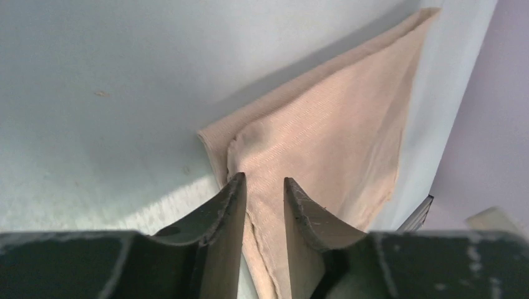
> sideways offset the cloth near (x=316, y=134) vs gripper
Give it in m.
right by 0.038 meters
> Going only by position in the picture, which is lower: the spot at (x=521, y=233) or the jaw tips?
the spot at (x=521, y=233)
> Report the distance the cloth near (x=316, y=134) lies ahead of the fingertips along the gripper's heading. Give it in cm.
~5.1 centimeters
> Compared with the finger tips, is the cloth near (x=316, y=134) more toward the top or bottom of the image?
top
